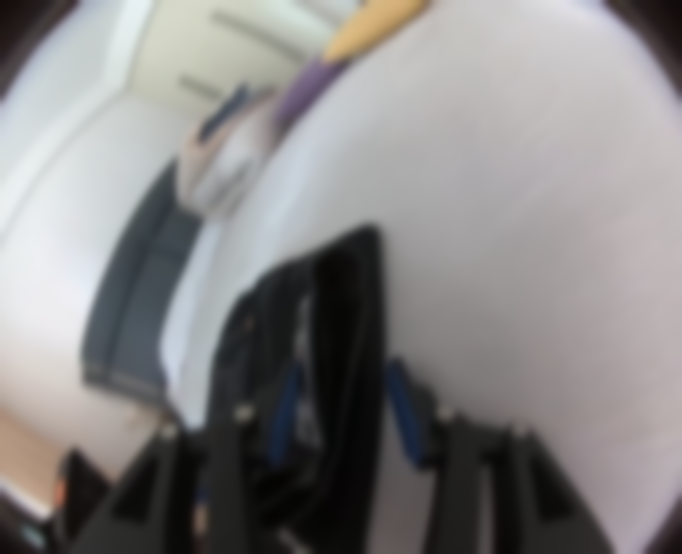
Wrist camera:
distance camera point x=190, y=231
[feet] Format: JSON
{"answer_ft": 5.3}
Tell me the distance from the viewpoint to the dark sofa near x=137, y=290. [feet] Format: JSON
{"answer_ft": 4.2}
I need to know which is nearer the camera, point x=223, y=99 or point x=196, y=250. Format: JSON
{"answer": "point x=223, y=99"}
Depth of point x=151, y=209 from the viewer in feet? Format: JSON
{"answer_ft": 4.9}
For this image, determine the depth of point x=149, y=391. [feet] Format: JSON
{"answer_ft": 3.5}
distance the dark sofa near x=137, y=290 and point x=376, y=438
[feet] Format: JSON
{"answer_ft": 5.7}
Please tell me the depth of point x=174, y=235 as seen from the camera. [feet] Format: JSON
{"answer_ft": 5.1}
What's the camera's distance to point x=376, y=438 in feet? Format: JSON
{"answer_ft": 0.4}
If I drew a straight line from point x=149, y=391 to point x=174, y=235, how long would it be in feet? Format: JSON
{"answer_ft": 3.4}
